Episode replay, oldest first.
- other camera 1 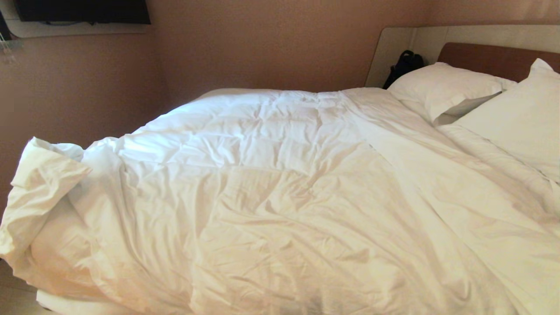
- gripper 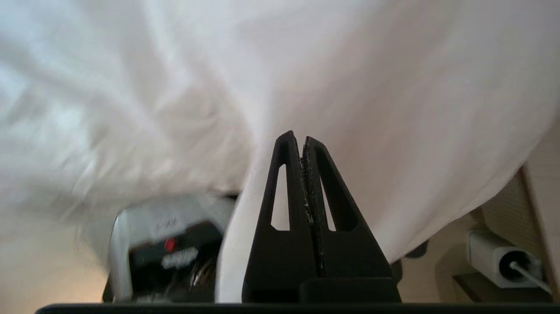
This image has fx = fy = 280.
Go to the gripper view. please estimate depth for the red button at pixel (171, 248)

0.697 m.

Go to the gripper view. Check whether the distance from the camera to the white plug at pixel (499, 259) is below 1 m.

Yes.

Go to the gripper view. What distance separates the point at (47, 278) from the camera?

1.128 m.

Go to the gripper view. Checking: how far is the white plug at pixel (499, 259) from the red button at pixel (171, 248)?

0.794 m.

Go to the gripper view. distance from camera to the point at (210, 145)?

0.298 m.

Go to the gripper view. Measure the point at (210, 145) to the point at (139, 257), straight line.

0.578 m.

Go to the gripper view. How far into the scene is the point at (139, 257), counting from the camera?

0.717 m.

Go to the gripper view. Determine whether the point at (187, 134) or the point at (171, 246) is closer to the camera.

The point at (187, 134).

